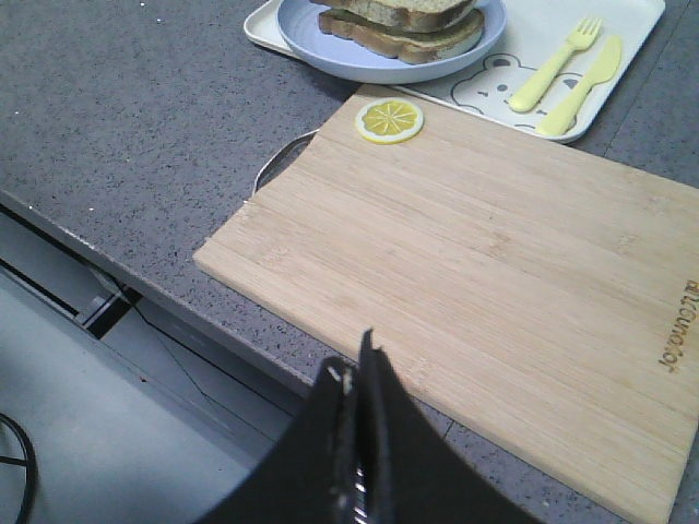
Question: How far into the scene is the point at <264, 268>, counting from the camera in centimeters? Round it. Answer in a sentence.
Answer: Measured from the camera, the point at <264, 268> is 39 cm away.

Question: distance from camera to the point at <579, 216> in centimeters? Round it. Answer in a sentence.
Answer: From where the picture was taken, the point at <579, 216> is about 39 cm away.

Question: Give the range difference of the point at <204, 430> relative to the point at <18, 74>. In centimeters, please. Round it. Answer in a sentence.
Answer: Seen from the camera, the point at <204, 430> lies further off than the point at <18, 74> by about 60 cm.

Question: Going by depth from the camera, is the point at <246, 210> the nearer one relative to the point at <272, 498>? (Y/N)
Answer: N.

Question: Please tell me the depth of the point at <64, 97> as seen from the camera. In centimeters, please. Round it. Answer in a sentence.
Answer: The estimated depth of the point at <64, 97> from the camera is 56 cm.

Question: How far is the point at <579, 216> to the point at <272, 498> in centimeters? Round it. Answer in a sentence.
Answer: The Euclidean distance from the point at <579, 216> to the point at <272, 498> measures 37 cm.

